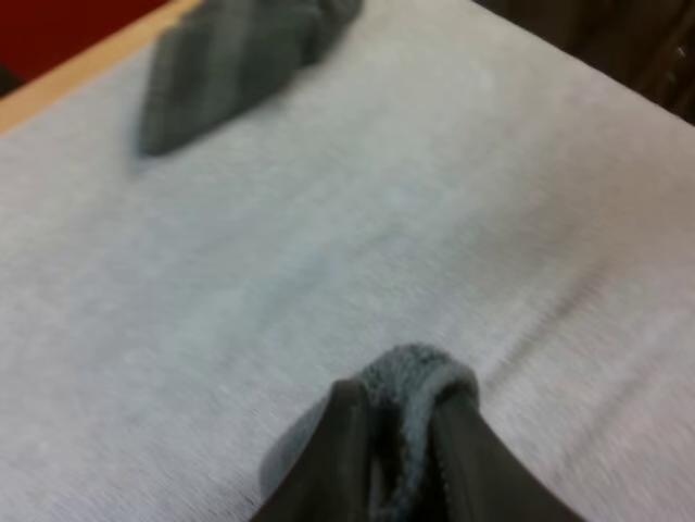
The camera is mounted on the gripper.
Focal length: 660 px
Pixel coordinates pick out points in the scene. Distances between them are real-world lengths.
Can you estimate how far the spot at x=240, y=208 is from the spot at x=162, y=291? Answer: The distance separating the spot at x=162, y=291 and the spot at x=240, y=208 is roughly 0.076 m.
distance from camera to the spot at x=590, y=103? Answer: Seen from the camera, the spot at x=590, y=103 lies at a depth of 0.515 m.
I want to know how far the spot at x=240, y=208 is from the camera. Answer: The spot at x=240, y=208 lies at roughly 0.440 m from the camera.
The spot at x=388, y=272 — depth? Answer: The range from the camera to the spot at x=388, y=272 is 0.432 m.
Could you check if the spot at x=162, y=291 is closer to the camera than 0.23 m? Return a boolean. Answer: false
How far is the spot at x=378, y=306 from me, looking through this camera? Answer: Looking through the camera, the spot at x=378, y=306 is about 0.421 m away.
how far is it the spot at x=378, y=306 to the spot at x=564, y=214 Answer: The spot at x=378, y=306 and the spot at x=564, y=214 are 0.153 m apart.
